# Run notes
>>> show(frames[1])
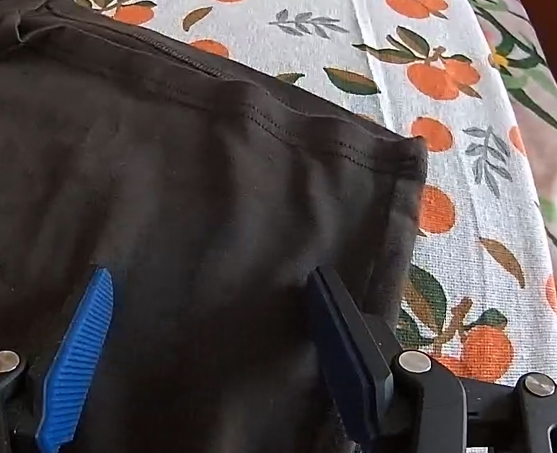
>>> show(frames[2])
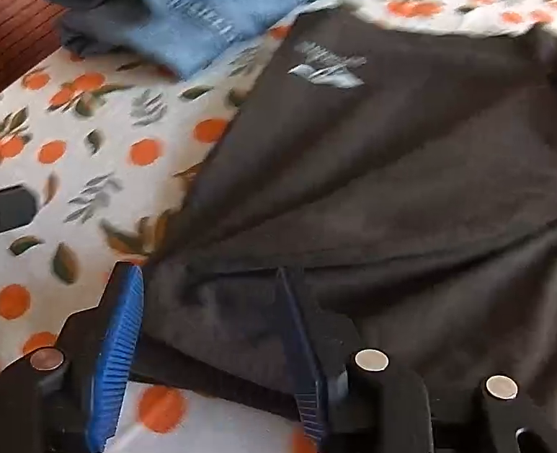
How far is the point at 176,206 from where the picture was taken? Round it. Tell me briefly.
Approximately 21 cm.
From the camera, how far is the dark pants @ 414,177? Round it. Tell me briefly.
About 19 cm.
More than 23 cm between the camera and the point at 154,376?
no
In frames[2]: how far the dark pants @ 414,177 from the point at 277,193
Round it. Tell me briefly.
Straight line: 6 cm.
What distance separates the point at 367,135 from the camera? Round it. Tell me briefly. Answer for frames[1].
About 16 cm.
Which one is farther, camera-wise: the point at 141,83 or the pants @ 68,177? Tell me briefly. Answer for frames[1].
I think the point at 141,83.
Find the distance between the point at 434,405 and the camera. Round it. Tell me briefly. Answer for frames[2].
Approximately 7 cm.
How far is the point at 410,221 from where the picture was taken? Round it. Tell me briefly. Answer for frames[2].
18 cm.
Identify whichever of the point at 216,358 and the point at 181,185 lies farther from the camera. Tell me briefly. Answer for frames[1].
The more distant is the point at 181,185.
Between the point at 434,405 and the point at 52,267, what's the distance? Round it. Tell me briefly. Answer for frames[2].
~19 cm
